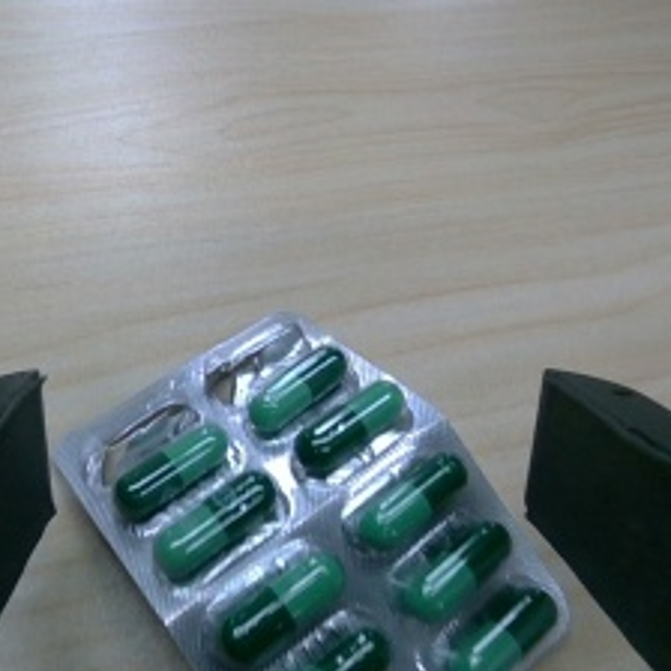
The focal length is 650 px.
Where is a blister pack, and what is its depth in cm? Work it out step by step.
Pixel: (316, 540)
Endpoints: (177, 640), (466, 447)
Size in pixels = √((466 - 177)² + (640 - 447)²) = 348 px
True size ≈ 5.6 cm
Distance = focal length × true size / size in pixels = 650 × 5.6 / 348 = 10.5 cm
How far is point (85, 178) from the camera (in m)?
0.16
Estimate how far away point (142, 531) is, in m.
0.10
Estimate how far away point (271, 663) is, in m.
0.10
